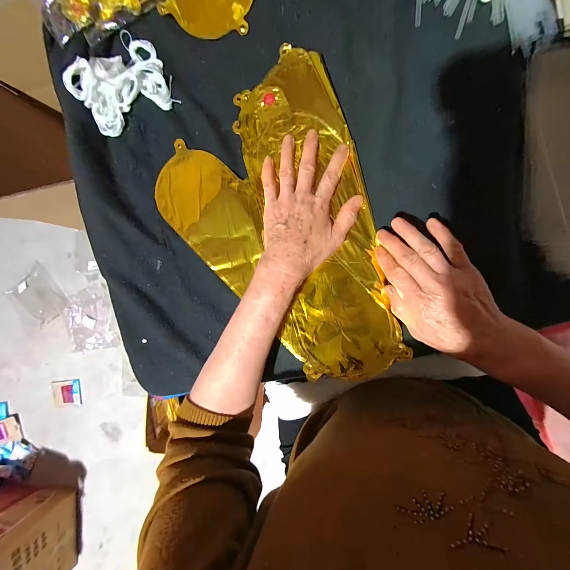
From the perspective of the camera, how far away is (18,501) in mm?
1213

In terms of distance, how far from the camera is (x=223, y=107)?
35.3cm

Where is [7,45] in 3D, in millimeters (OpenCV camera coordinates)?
(-792, -684, 758)

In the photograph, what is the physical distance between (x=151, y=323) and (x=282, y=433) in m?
0.331

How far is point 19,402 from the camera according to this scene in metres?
1.267

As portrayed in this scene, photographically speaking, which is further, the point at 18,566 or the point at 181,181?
the point at 18,566

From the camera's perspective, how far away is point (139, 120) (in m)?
0.373

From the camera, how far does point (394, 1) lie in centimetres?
31.7

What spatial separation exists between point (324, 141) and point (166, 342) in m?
0.348

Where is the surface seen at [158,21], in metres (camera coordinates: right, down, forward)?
(-0.171, -0.356, 0.358)

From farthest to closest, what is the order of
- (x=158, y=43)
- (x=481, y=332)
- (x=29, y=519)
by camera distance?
(x=29, y=519), (x=158, y=43), (x=481, y=332)

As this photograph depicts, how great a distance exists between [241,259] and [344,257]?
136mm

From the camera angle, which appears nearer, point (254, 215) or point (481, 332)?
point (481, 332)

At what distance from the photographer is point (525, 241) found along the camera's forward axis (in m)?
0.297

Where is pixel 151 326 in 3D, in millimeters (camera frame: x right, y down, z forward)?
(-192, 61, 382)

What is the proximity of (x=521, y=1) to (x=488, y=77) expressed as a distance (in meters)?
0.075

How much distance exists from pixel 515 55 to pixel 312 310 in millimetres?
369

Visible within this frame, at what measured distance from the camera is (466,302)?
0.869 feet

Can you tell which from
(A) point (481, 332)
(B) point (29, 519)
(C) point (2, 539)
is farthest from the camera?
(B) point (29, 519)

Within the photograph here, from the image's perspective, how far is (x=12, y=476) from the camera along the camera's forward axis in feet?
3.991

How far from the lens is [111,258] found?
38.0cm

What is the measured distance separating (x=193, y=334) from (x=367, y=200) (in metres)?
0.294
